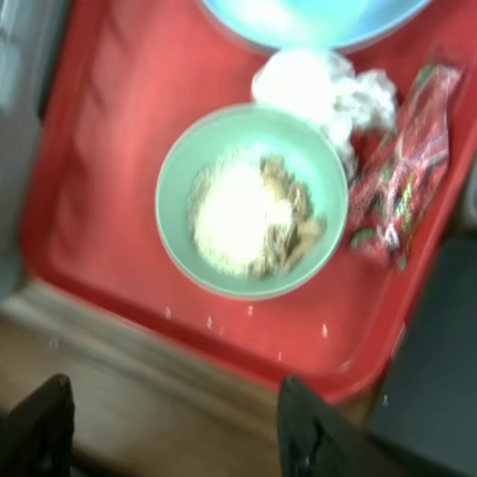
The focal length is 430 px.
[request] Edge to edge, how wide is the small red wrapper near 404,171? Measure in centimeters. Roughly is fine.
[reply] I'd estimate 4 centimeters.
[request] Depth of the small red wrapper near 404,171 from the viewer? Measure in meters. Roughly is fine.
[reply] Around 0.28 meters.
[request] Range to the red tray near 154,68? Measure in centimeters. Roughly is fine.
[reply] I'd estimate 33 centimeters.
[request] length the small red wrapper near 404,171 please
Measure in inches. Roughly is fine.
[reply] It's about 5 inches long.
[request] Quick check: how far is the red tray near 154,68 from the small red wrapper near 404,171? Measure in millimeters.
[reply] Looks like 196 millimeters.
